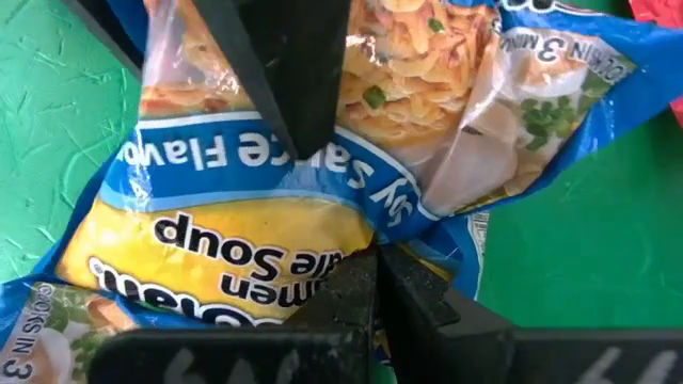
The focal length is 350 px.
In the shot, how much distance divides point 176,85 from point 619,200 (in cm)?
13.7

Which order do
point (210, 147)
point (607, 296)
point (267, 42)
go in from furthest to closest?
1. point (607, 296)
2. point (210, 147)
3. point (267, 42)

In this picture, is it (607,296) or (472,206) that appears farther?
(607,296)

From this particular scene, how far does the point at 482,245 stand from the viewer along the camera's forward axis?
0.10 meters

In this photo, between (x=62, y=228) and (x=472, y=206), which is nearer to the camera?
(x=472, y=206)

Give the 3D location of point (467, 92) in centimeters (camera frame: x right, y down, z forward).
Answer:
(2.7, -2.3, 7.7)

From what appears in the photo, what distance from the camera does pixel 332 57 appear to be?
2.54 inches

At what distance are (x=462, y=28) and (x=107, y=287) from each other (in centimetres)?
10.4

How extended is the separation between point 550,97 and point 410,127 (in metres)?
0.03

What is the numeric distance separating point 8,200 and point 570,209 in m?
0.20

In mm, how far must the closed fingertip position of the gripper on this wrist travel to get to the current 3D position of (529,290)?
55

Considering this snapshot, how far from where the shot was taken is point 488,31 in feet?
0.24

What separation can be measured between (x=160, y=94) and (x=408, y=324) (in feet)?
0.23

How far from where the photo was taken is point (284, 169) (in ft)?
0.27

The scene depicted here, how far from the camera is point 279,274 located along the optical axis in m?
0.09

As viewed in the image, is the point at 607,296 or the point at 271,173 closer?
the point at 271,173

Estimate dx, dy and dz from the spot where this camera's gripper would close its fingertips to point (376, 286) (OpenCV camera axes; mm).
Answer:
(-2, 3, -26)

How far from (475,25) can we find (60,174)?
0.14m

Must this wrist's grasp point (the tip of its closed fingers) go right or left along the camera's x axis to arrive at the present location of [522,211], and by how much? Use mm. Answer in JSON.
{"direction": "right", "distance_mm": 50}

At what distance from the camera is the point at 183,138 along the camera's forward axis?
0.07 metres

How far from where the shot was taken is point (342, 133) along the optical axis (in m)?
0.08

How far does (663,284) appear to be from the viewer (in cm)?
11.5

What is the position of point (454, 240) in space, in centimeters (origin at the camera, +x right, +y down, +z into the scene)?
(3.0, 1.2, 9.5)

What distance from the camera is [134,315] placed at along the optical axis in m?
0.08

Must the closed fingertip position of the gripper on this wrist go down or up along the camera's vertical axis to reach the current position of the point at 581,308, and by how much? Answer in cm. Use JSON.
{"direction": "down", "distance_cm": 1.9}

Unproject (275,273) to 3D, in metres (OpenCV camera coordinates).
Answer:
(-0.017, 0.019, 0.086)

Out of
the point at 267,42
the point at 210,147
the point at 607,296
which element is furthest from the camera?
the point at 607,296
